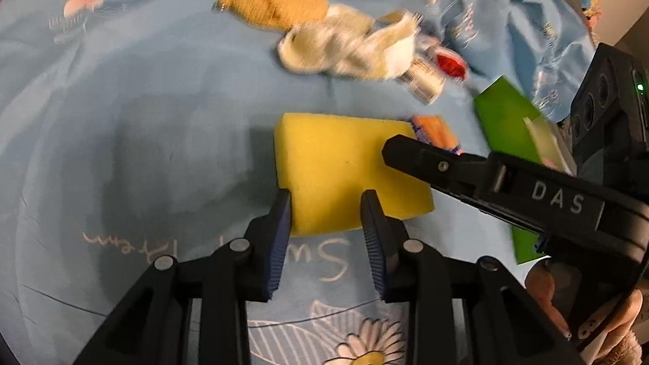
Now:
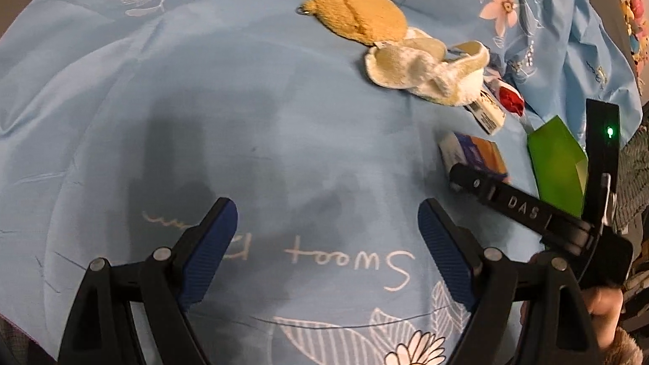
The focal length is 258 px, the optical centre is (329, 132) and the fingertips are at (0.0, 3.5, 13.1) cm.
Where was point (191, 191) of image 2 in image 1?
[123, 208]
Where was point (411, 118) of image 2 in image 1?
[334, 101]
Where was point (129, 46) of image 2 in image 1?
[56, 74]
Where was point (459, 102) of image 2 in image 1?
[388, 76]
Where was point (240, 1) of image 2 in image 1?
[157, 7]
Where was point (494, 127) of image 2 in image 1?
[431, 96]
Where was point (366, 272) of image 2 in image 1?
[298, 265]
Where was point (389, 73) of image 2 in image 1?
[305, 56]
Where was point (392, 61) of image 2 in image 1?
[308, 43]
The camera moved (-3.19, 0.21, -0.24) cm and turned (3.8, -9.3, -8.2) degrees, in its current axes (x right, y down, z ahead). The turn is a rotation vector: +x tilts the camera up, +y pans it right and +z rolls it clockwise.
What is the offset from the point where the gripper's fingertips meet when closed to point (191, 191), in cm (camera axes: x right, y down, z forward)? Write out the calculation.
In image 1: (123, 208)
Lens distortion: too large to triangulate
Depth ~ 13.5 cm
Right of the camera ~ -8.3 cm
Down from the camera ~ 3.6 cm
From the fingertips = (right, down, depth) - fingertips = (-8.3, 3.6, 13.5) - (0.0, 3.5, 13.1) = (-8.3, 0.1, 0.4) cm
Is that point where the fingertips would close? no
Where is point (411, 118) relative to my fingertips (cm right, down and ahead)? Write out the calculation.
In image 1: (334, 101)
Lens distortion: too large to triangulate
Depth ~ 24.2 cm
Right of the camera ~ 7.9 cm
Down from the camera ~ -1.3 cm
From the fingertips = (right, down, depth) - fingertips = (7.9, -1.3, 24.2) - (0.0, 3.5, 13.1) = (7.9, -4.8, 11.1) cm
Is that point where the fingertips would close? no
